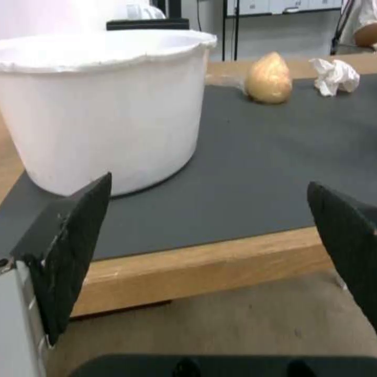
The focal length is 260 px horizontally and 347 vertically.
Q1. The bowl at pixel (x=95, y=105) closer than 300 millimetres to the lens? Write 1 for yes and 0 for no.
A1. 1

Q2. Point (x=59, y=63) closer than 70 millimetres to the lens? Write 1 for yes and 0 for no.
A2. 0

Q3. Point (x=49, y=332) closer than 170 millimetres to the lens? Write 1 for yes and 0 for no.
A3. 1

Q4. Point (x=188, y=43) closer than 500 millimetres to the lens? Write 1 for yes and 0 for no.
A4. 1

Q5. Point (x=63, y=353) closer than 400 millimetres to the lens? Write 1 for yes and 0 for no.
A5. 0

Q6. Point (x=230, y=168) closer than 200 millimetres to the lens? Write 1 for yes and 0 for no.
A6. 0

